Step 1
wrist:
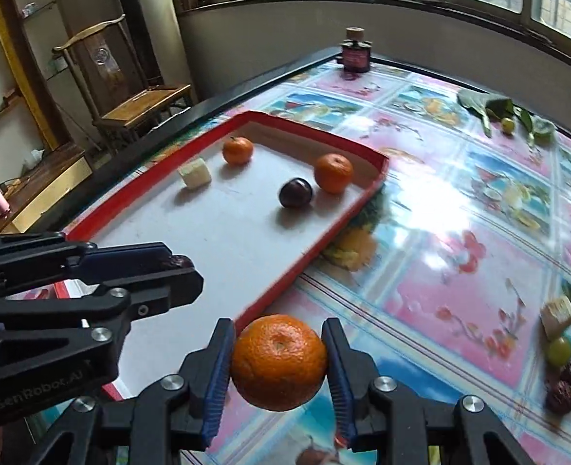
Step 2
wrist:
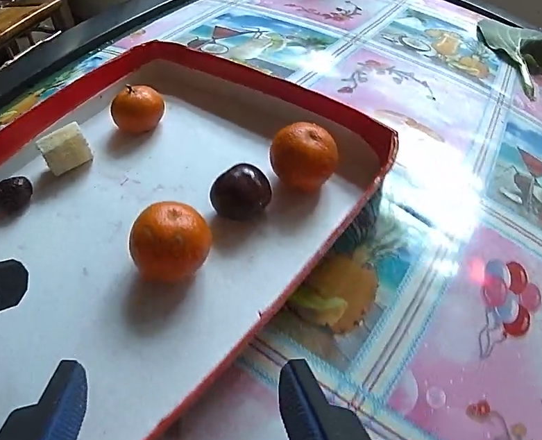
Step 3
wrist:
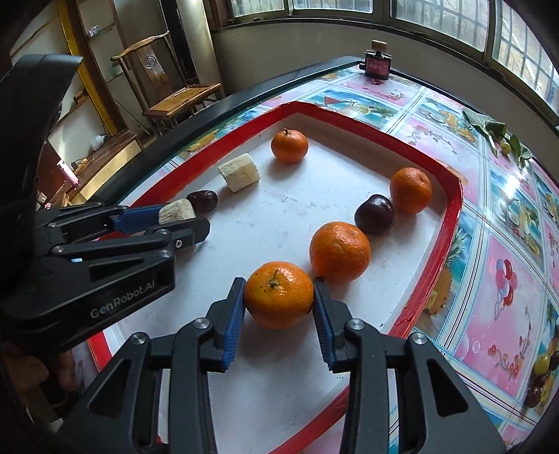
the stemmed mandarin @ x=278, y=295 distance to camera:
10 centimetres.
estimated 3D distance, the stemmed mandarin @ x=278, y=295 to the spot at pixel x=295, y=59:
156 centimetres.
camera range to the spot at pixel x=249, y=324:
13 centimetres.
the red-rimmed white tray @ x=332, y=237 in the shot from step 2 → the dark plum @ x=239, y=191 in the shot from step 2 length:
5 centimetres.
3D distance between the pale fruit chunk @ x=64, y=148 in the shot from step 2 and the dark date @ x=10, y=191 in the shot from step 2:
4 centimetres.
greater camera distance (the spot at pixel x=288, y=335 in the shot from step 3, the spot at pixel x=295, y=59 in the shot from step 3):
The spot at pixel x=295, y=59 in the shot from step 3.
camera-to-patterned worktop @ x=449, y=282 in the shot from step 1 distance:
21 centimetres.
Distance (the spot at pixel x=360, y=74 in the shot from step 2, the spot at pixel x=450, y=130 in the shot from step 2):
9 centimetres.
